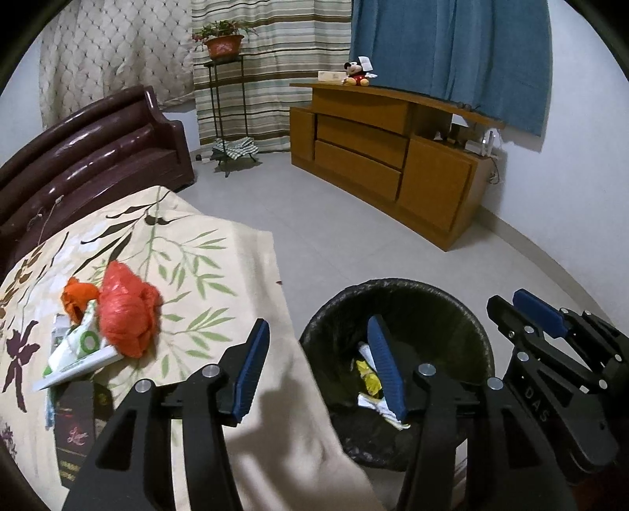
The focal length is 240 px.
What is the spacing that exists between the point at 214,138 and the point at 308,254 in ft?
5.233

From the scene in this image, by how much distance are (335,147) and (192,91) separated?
1555mm

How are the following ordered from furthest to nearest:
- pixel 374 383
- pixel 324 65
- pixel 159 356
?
pixel 324 65, pixel 374 383, pixel 159 356

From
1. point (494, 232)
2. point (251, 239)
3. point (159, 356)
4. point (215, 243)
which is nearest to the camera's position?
point (159, 356)

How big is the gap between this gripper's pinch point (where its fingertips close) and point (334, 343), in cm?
21.4

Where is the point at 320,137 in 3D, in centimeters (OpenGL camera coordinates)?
(1.8, 82.7, -142.2)

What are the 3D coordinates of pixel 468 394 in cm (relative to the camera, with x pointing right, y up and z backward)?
(5.1, -4.4, -6.2)

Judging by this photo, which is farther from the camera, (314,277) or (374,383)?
(314,277)

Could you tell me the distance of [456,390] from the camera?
0.063 metres

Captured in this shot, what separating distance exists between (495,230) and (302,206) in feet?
4.130

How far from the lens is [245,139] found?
1.719 m

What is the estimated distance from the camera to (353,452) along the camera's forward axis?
18.1 cm

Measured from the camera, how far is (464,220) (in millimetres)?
1069

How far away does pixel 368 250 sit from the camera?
3.665 ft

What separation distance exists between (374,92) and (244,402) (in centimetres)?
122.5

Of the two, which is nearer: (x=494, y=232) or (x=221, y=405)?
(x=221, y=405)

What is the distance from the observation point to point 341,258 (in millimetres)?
1078

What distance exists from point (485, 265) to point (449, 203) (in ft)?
1.339

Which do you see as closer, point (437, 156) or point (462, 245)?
point (437, 156)

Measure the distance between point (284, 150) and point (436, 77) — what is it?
1.476 metres

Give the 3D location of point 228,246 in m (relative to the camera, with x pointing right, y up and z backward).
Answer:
(-0.084, 0.017, -0.217)

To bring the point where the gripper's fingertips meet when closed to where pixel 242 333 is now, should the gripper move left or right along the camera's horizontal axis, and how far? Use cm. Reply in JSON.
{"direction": "left", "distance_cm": 5.0}

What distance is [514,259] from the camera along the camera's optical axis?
42.75 inches

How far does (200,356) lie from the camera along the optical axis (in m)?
0.135

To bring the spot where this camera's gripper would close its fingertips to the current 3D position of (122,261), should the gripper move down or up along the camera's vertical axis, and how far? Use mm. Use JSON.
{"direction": "up", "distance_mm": 38}

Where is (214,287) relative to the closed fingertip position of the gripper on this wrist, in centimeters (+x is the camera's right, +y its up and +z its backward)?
(-8.2, 1.7, -4.7)

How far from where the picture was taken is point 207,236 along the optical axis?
22.5 cm
